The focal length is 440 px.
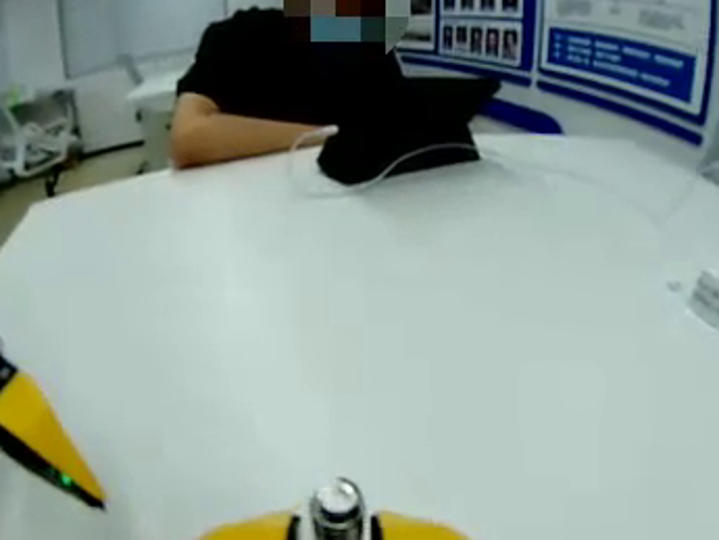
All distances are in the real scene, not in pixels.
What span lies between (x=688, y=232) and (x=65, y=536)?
0.624 meters

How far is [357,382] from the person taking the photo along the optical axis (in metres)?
0.221

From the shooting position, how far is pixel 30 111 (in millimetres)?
3275

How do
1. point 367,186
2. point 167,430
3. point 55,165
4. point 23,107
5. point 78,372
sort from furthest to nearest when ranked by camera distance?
point 23,107
point 55,165
point 367,186
point 78,372
point 167,430

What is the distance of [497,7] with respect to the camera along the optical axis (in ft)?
8.301

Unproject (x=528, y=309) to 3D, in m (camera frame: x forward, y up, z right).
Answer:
(0.279, -0.025, 0.114)

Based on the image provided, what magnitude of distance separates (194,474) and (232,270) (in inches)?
7.02

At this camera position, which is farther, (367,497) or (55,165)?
(55,165)

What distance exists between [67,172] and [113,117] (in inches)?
28.47

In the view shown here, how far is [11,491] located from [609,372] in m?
0.330

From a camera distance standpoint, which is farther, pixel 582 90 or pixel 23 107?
pixel 23 107

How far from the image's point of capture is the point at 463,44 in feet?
9.772

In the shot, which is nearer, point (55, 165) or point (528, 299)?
point (528, 299)

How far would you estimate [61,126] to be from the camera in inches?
81.10

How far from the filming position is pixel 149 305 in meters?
0.279

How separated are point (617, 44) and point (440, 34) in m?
1.725

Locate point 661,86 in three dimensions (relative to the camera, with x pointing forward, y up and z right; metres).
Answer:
(1.633, 0.928, 1.475)

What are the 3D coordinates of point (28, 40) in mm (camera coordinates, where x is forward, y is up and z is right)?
(2983, 2399, -3207)

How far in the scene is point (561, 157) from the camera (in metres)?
0.652

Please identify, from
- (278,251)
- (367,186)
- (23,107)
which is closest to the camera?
(278,251)

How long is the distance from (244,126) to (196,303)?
37.4 cm

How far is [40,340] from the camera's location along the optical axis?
23.9cm

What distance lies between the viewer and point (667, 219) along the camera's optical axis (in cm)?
45.1
